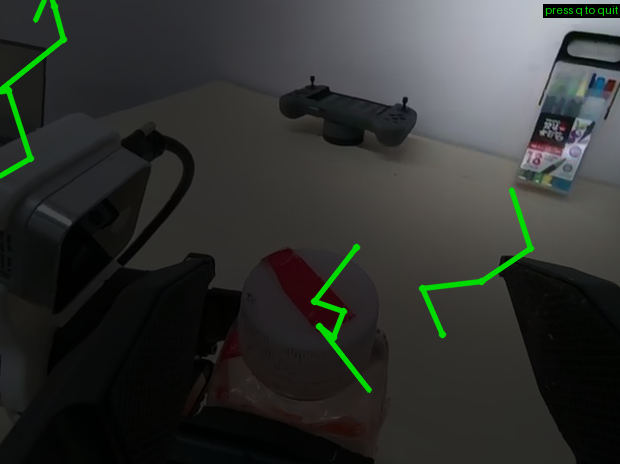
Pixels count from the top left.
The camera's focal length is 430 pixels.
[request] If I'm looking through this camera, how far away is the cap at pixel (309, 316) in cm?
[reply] Around 11 centimeters
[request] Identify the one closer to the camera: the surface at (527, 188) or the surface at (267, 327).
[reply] The surface at (267, 327)
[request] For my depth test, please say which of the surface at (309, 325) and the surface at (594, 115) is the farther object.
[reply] The surface at (594, 115)
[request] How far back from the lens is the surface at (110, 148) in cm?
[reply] Around 13 centimeters
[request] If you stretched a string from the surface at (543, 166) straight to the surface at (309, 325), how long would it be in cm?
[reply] Around 56 centimeters
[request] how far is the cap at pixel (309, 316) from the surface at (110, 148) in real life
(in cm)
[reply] Around 8 centimeters
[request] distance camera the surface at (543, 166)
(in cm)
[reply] Around 56 centimeters
